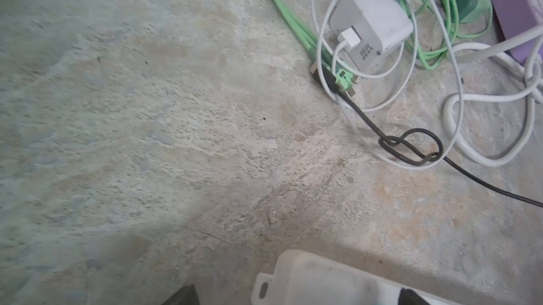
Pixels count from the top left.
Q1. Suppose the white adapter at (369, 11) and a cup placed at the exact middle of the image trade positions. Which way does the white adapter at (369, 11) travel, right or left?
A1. left

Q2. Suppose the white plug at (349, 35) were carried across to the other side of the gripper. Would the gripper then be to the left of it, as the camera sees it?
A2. no

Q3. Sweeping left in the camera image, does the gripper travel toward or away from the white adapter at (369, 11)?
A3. away from

